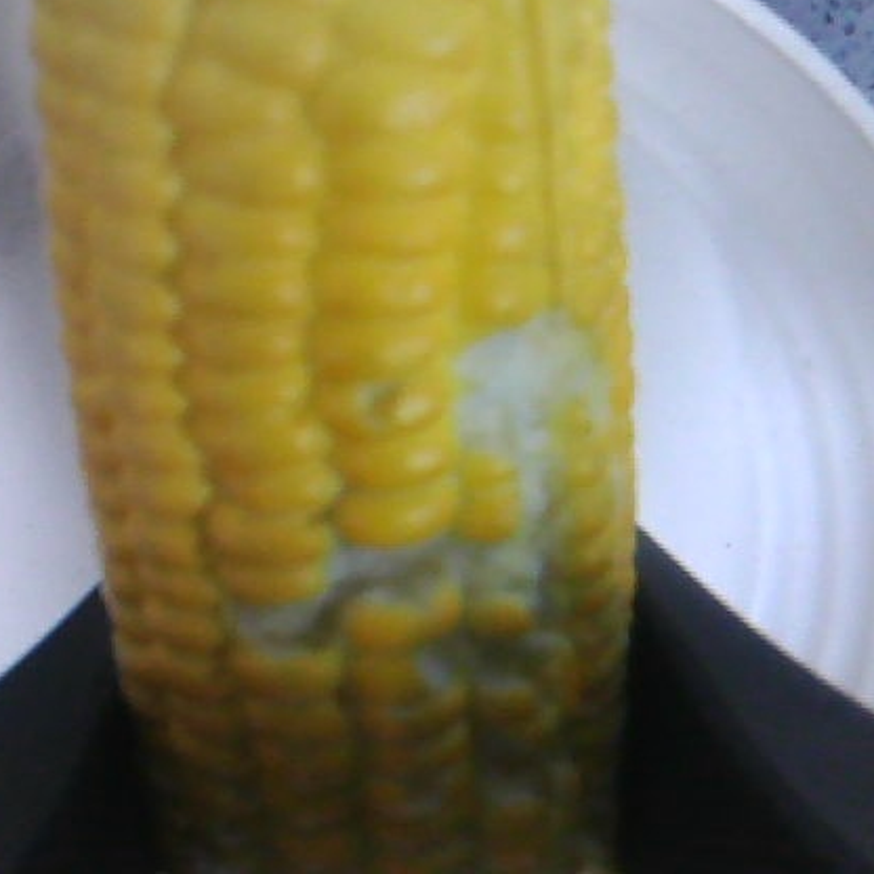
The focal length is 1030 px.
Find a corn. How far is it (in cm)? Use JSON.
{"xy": [330, 185], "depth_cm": 7.4}
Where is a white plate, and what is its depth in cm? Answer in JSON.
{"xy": [839, 463], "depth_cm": 15.5}
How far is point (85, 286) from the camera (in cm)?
8.1
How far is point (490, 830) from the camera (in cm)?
8.6
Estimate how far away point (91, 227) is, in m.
0.079
